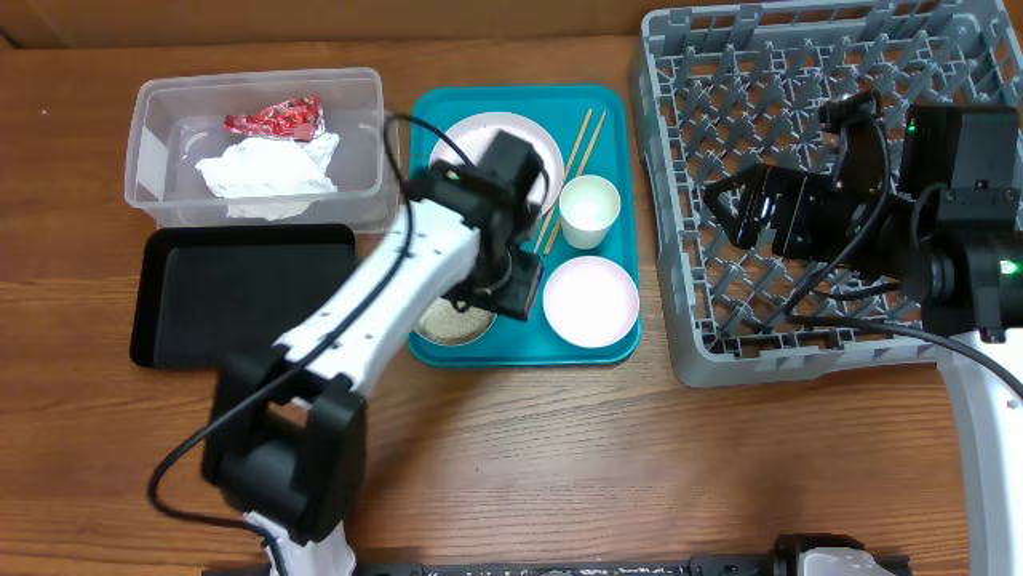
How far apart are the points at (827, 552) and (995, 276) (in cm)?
35.0
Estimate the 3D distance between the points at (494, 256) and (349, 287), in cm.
16.0
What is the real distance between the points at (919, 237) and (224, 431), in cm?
45.8
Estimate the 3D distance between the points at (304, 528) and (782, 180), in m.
0.427
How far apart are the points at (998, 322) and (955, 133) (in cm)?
12.6
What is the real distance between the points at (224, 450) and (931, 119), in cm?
50.0
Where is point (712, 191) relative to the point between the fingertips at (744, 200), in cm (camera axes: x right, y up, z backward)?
-4.0, 0.4, 3.8
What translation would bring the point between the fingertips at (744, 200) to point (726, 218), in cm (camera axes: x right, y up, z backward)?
-3.3, -2.1, 5.6
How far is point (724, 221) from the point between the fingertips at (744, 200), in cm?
7.6
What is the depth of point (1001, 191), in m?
0.456
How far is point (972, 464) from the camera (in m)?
0.425
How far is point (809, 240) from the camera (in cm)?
57.1
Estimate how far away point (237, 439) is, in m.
0.455
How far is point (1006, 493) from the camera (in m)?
0.396
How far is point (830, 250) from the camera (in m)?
0.557
